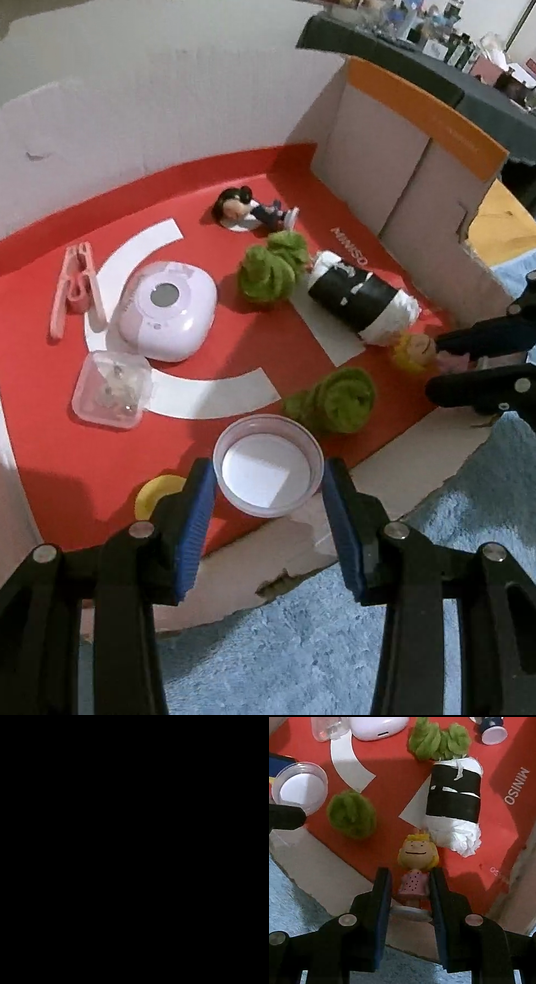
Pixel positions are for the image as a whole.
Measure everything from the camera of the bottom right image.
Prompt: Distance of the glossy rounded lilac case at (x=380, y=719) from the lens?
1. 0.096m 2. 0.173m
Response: 2. 0.173m

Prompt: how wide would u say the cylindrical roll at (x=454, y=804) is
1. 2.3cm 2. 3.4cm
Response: 2. 3.4cm

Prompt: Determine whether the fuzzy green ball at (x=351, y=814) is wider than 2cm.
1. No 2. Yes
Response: 2. Yes

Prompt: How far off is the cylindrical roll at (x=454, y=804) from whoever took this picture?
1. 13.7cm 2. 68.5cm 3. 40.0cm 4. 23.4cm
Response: 1. 13.7cm

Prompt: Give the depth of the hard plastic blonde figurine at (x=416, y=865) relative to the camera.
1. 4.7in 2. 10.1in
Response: 1. 4.7in

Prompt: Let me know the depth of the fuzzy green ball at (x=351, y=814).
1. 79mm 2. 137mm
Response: 2. 137mm

